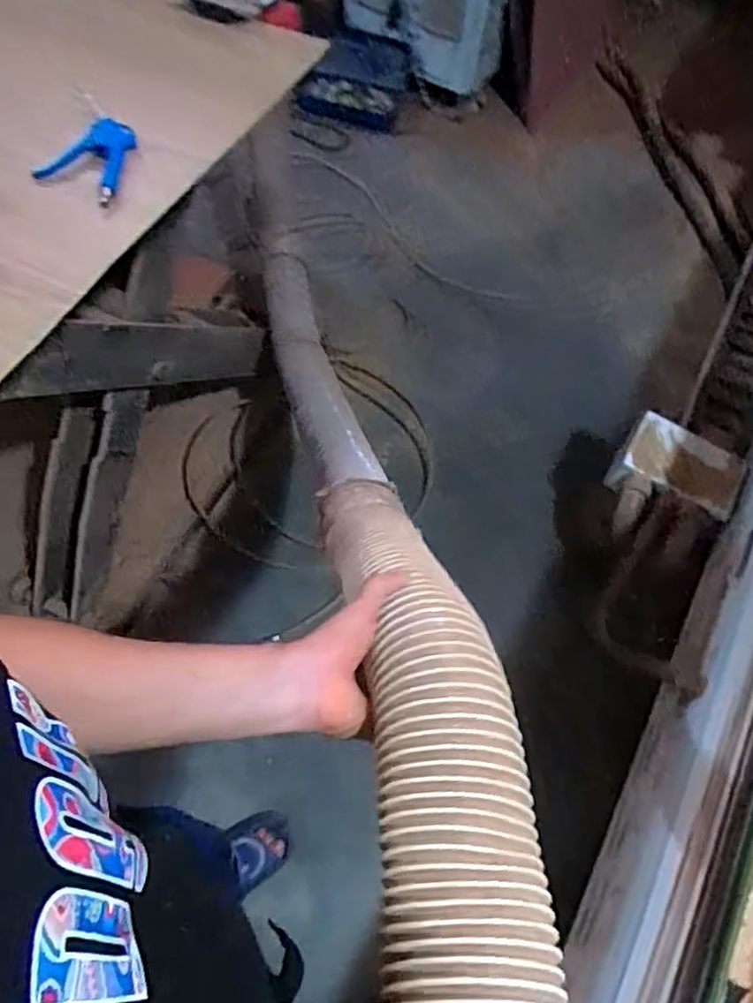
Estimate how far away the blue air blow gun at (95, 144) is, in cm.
84.3
